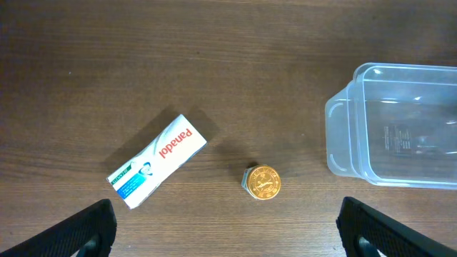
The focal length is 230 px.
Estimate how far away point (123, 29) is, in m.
0.350
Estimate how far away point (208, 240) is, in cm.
30.2
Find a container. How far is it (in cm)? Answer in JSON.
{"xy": [390, 113], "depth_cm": 34.9}
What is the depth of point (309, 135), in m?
0.337
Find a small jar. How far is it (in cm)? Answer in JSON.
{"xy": [260, 183], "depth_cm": 26.8}
